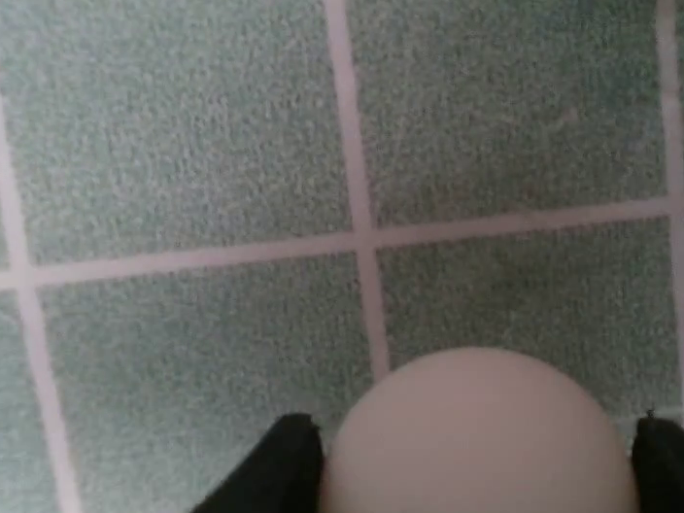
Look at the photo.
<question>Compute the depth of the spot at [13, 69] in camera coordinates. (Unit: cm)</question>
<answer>13.2 centimeters</answer>
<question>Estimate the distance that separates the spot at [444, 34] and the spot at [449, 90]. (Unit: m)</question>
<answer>0.008 meters</answer>
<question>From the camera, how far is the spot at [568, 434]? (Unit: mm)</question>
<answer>99 millimeters</answer>
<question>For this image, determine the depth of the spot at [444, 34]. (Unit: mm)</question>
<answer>130 millimeters</answer>
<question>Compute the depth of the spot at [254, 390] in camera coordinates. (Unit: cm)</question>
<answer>13.7 centimeters</answer>
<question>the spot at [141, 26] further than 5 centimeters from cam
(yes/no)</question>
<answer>yes</answer>
